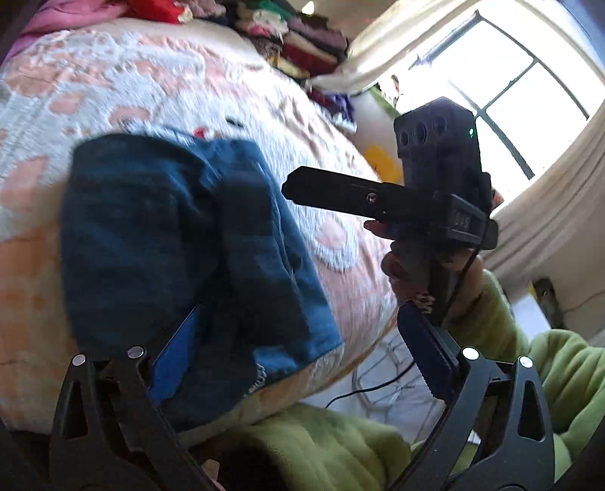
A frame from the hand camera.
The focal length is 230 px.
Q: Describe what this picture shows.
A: A bedroom scene seen past a black gripper's open jaws, with a folded blue garment lying on a patterned bed and a person in green sleeves holding a black device near a bright window.
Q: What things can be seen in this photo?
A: Folded denim, a patterned bed cover, piled clothes, a window, curtains, a handheld black device, gripper jaws
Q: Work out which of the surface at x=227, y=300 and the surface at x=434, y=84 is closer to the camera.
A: The surface at x=227, y=300
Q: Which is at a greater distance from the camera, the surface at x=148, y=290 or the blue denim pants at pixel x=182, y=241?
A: The blue denim pants at pixel x=182, y=241
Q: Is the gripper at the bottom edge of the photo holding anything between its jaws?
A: Nothing visible between its jaws
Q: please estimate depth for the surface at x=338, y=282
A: 9.9 inches
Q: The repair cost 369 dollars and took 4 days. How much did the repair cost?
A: The repair cost 369 dollars.
